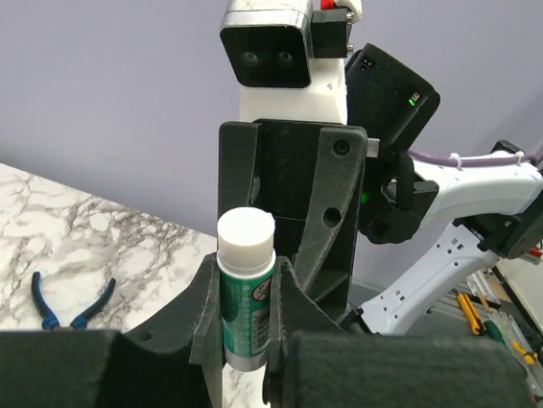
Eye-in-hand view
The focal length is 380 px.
Q: the depth at the surface at (436, 219)? No need to be exact.
A: about 368 millimeters
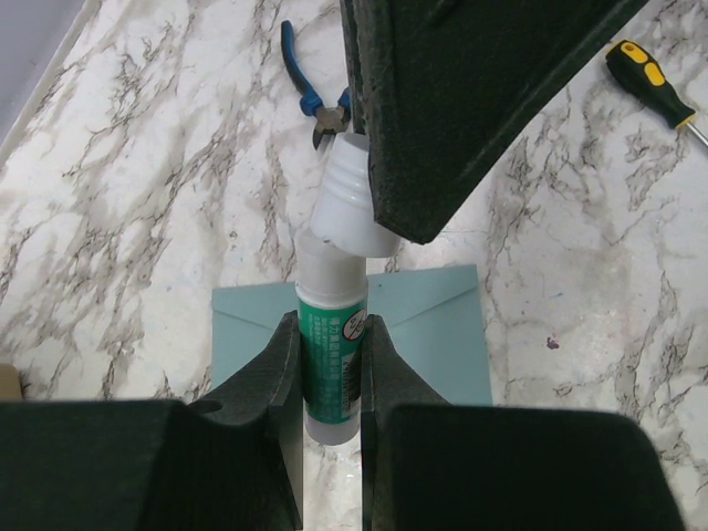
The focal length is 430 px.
Q: the depth at the surface at (332, 16)? No need to be exact.
A: about 428 millimeters
